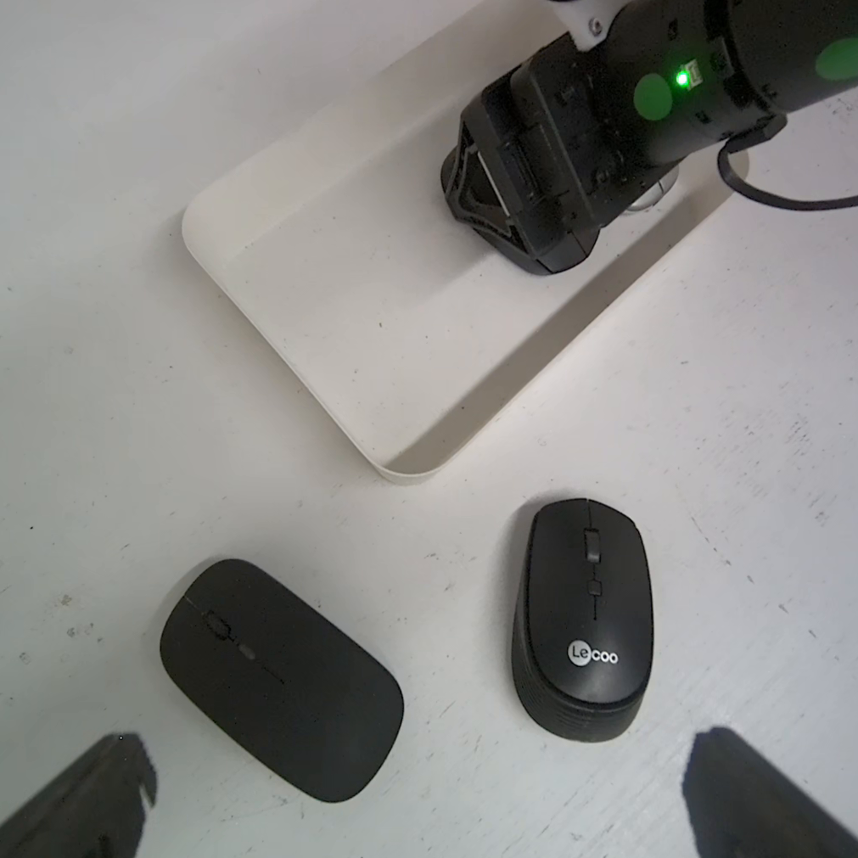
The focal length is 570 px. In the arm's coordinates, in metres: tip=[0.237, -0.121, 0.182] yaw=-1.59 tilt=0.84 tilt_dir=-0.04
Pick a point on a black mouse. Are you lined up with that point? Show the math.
Black mouse: at (580, 637)
Going straight down, the gripper lands at: (414, 703)
Offset right in the picture ≈ 0.070 m
Offset up in the picture ≈ 0.025 m
Picture right, in the arm's axes = (cos(yaw), sin(yaw)) = (cos(-1.59), sin(-1.59)) = (-0.019, -1.000)
Picture up, in the arm's axes = (-sin(yaw), cos(yaw)) = (1.000, -0.019)
Move = offset right × picture right + offset up × picture up = 0.070 × (-0.019, -1.000) + 0.025 × (1.000, -0.019) = (0.024, -0.070) m
Target = tip + move = (0.237, -0.121) + (0.024, -0.070) = (0.261, -0.191) m
Distance to move = √(0.024² + (-0.070)²) = 0.074 m
Lined up (within 0.02 m)? 0.074 ≥ 0.02, so no
